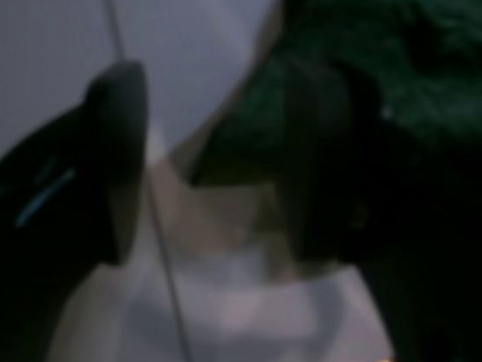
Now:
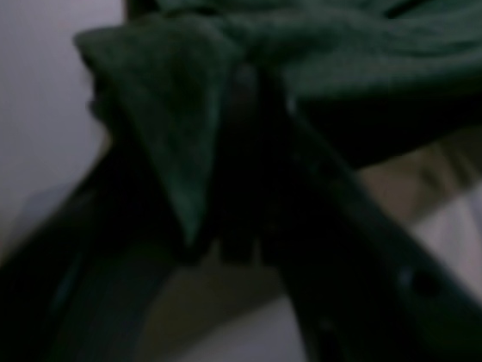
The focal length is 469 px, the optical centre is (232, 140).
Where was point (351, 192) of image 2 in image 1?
on the gripper
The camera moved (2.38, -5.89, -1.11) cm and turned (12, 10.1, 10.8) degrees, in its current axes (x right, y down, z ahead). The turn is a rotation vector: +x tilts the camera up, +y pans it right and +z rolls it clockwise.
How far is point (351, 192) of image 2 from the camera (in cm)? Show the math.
Match in image 1: it moves with the camera, so can't triangulate
Estimated depth ≈ 7.7 cm
